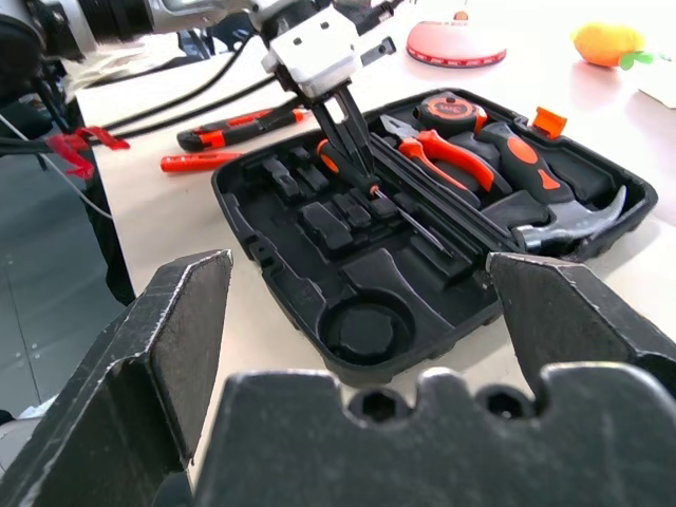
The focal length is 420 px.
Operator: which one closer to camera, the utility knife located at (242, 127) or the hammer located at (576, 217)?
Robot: the hammer
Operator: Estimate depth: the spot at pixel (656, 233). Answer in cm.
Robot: 29.0 centimetres
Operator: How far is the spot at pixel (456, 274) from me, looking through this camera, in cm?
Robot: 27.1 centimetres
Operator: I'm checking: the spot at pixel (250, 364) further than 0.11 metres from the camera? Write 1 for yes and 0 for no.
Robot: 1
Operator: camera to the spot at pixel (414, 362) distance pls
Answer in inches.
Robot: 9.0 inches
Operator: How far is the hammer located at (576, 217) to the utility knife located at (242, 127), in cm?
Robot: 31.6 centimetres
